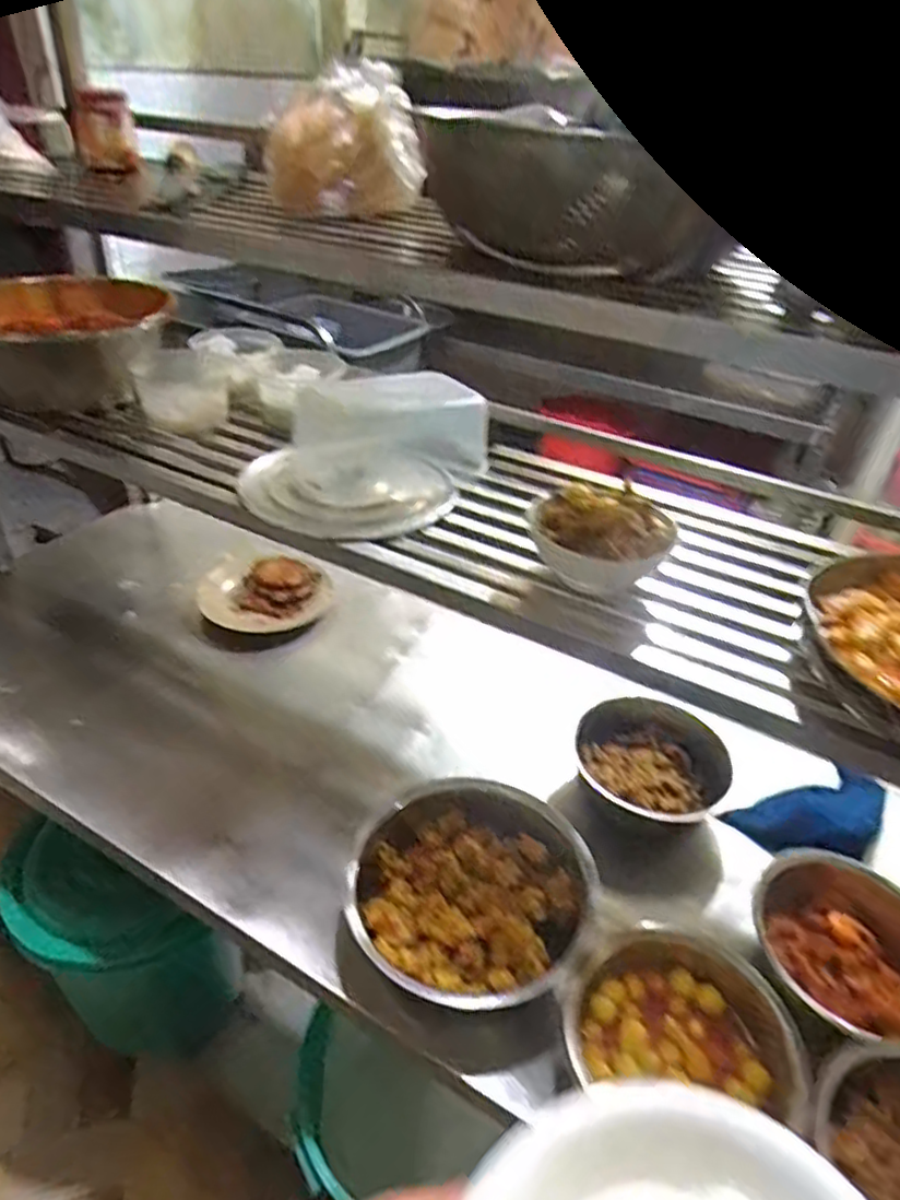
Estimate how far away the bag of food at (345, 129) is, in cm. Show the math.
Edge pixels: (263, 152), (423, 153)
True span: about 16.0 cm
Apparent span = sqrt((423 - 263)^2 + (153 - 152)^2) = 160 px
Focal length: about 710 px
Depth = focal length * true span / apparent span = 710 * 16.0 / 160 = 71.0 cm
